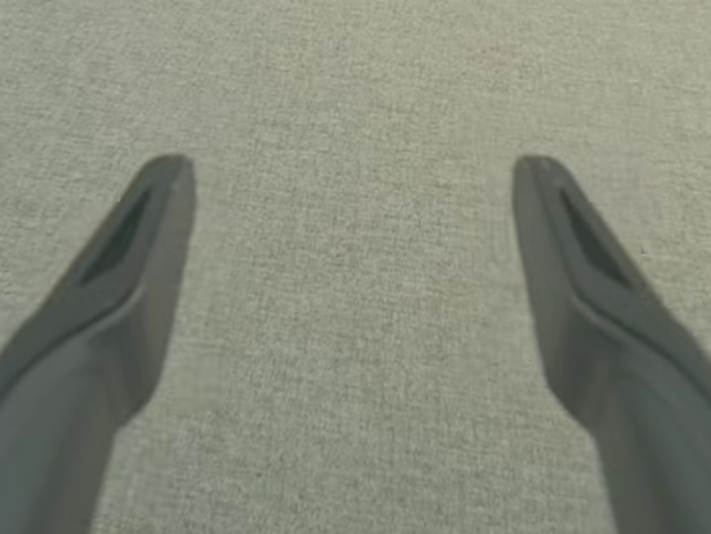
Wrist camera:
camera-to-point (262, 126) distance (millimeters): 275
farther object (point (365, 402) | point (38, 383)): point (365, 402)
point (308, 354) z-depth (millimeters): 222
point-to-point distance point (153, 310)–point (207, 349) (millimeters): 134
